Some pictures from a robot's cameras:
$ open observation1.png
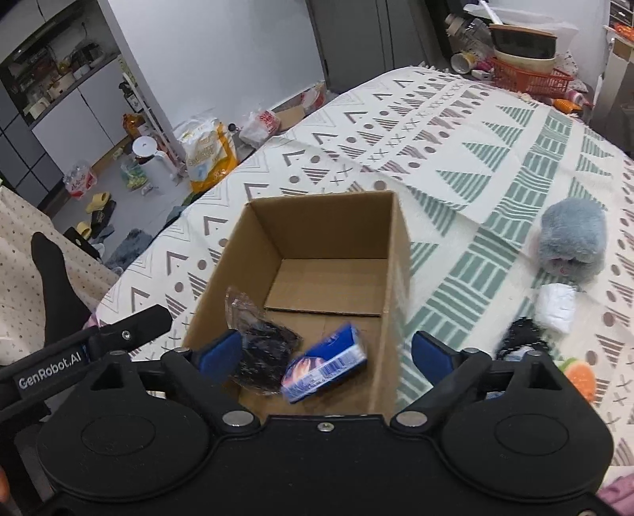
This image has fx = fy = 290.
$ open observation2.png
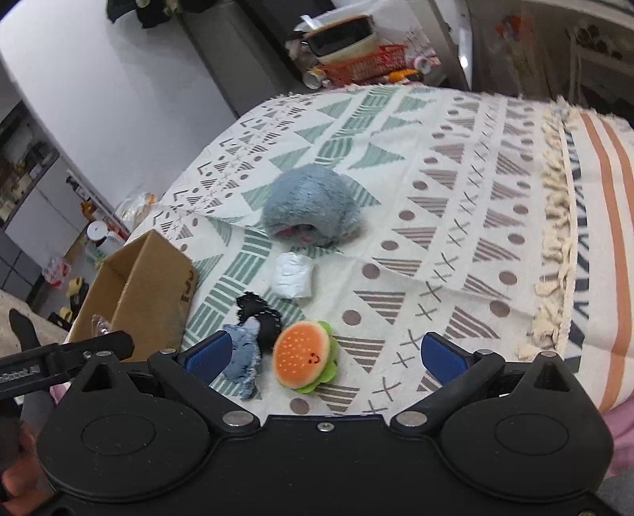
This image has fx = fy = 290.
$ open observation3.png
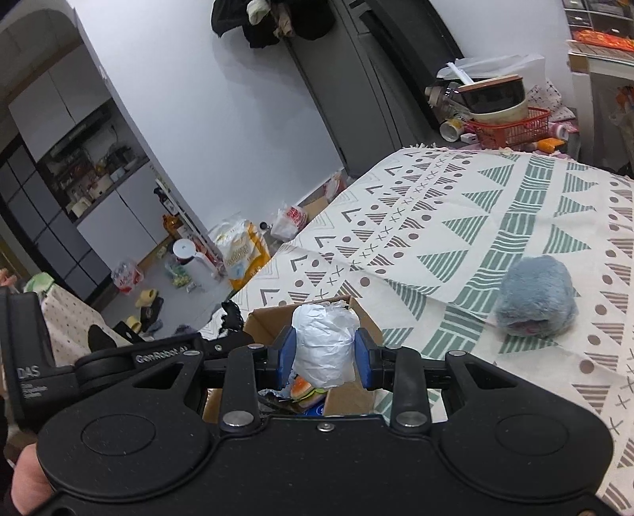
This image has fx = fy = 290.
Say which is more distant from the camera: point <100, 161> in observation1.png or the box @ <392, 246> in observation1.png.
It's point <100, 161> in observation1.png.
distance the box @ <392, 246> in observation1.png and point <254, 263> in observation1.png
That's roughly 154mm.
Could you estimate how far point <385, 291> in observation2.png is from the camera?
Estimated at 260mm.
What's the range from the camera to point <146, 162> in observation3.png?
It's about 2028mm away.
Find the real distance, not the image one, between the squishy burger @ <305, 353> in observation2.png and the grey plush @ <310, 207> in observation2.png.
It's about 127mm.
